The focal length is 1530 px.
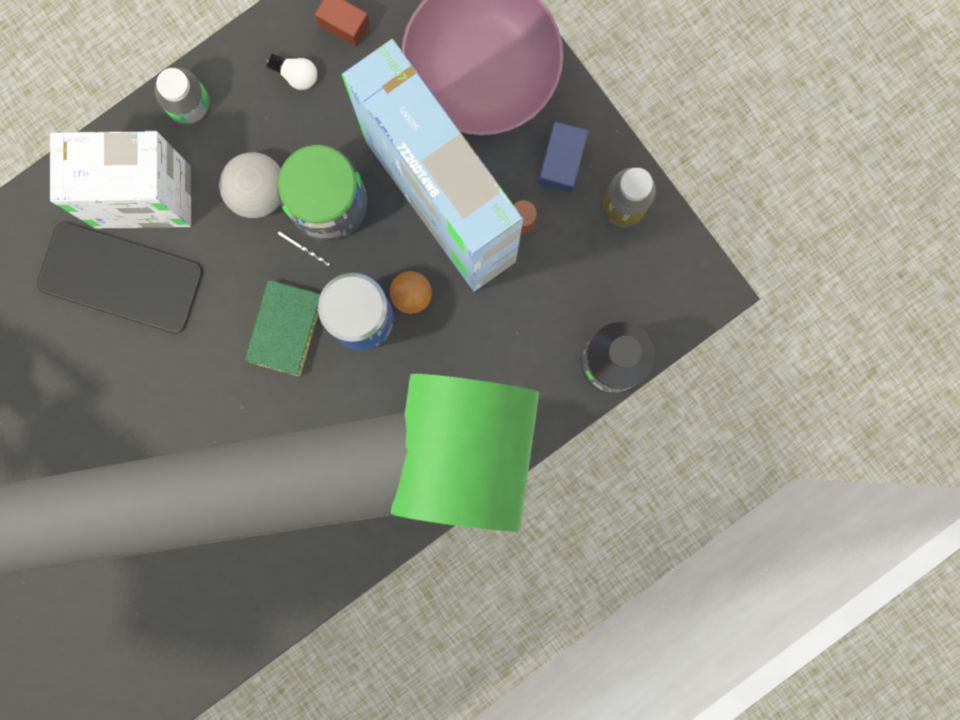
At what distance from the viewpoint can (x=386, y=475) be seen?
0.930 m

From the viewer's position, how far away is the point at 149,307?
1584mm

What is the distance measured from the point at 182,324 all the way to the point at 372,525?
11.24 inches

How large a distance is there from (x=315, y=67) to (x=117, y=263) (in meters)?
0.289

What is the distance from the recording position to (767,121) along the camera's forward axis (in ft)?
7.270

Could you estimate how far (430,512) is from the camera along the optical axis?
0.907 meters

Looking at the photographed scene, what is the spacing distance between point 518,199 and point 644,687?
519 mm

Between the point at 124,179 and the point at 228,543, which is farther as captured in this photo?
the point at 228,543

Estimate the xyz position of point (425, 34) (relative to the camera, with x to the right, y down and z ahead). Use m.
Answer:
(-0.057, -0.338, 1.593)

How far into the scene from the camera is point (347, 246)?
1.596 m

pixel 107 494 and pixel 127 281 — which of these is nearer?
pixel 107 494

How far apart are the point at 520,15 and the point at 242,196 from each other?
1.138 ft

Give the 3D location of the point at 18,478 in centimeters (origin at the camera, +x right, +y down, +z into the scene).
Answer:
(-47.6, 12.2, 158.0)

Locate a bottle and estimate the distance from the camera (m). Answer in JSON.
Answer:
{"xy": [629, 197], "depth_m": 1.470}

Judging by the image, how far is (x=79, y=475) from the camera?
1022mm

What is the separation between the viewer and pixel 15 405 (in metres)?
1.585

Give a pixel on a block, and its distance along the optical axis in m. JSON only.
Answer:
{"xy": [563, 157], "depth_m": 1.564}

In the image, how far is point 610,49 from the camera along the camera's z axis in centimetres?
222.3

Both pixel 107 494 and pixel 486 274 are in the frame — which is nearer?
pixel 107 494
